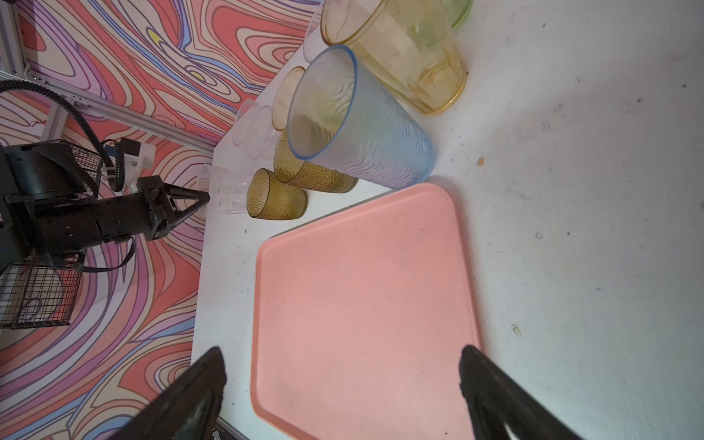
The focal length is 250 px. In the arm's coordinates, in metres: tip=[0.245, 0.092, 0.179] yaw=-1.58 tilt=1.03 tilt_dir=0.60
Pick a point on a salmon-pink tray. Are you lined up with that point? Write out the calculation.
Salmon-pink tray: pixel (362, 286)
Spot straight below the gripper: (475, 332)
Offset right in the picture ≈ -0.125 m
Offset up in the picture ≈ 0.042 m
Picture right, in the arm's axes = (cos(yaw), sin(yaw)) = (cos(-1.58), sin(-1.58)) = (-0.009, -1.000)
Picture up, in the arm's axes = (-sin(yaw), cos(yaw)) = (1.000, -0.009)
Move = offset right · picture right + offset up · picture up = -0.125 · (-0.009, -1.000) + 0.042 · (1.000, -0.009) = (0.043, 0.125) m
Goal = tip + move = (0.245, 0.092) + (0.043, 0.125) = (0.288, 0.217) m
Length of the move = √(0.043² + 0.125²) = 0.132 m
Lined up (within 0.02 m)? 0.132 ≥ 0.02, so no
